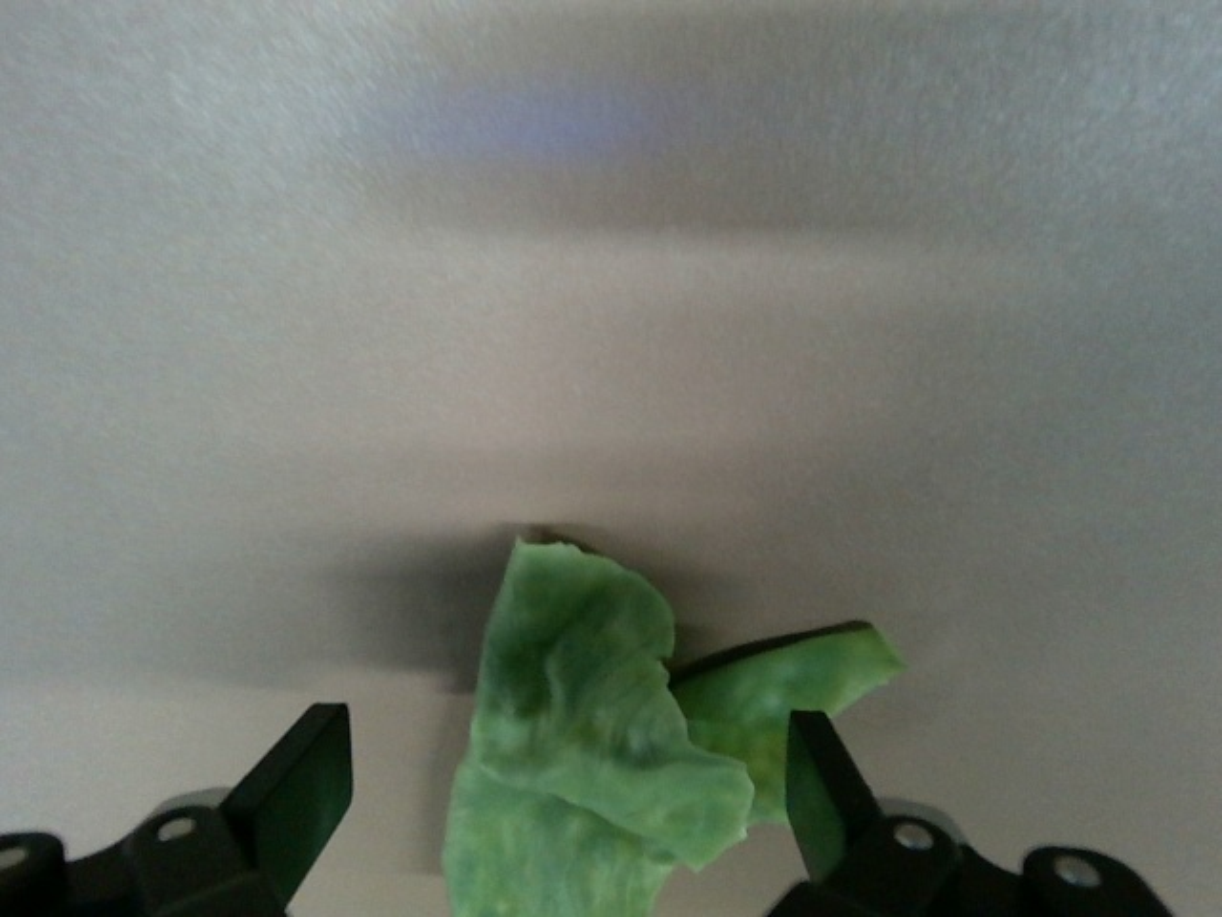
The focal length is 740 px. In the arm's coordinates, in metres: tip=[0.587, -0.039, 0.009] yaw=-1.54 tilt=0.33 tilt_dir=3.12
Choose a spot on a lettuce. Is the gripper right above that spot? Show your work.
Lettuce: at (592, 746)
Going straight down, the gripper lands at: (570, 746)
Offset right in the picture: about 0.005 m
Offset up in the picture: about 0.009 m
Picture right, in the arm's axes = (cos(yaw), sin(yaw)) = (cos(-1.54), sin(-1.54)) = (0.031, -1.000)
Picture up, in the arm's axes = (-sin(yaw), cos(yaw)) = (1.000, 0.031)
Move = offset right * picture right + offset up * picture up = 0.005 * (0.031, -1.000) + 0.009 * (1.000, 0.031) = (0.009, -0.005) m
Target = tip + move = (0.587, -0.039) + (0.009, -0.005) = (0.596, -0.044) m
Length of the move = sqrt(0.009^2 + (-0.005)^2) = 0.010 m
Lined up (within 0.02 m)? 0.010 < 0.02, so yes
